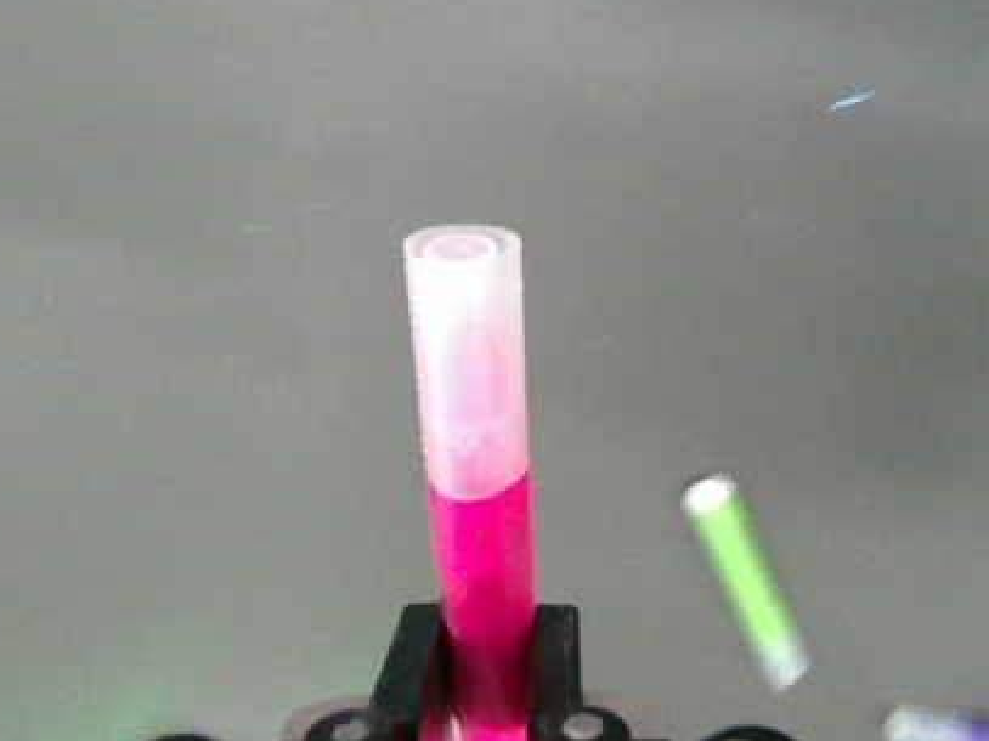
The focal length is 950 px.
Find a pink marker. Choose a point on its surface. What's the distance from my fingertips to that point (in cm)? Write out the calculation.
Where the fingertips would meet: at (492, 701), depth ≈ 16.4 cm
Pink marker: at (477, 530), depth ≈ 13.4 cm
Forward = object depth − fingertip depth = 13.4 − 16.4 = -3.0 cm
Right of the fingertips ≈ 0.0 cm
Down from the fingertips ≈ -3.6 cm
Straight-line distance = √(forward² + right² + down²) = √((-3.0)² + 0.0² + (-3.6)²) = 4.7 cm
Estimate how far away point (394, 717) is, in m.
0.125
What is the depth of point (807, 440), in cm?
38.0
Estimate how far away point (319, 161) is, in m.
0.341
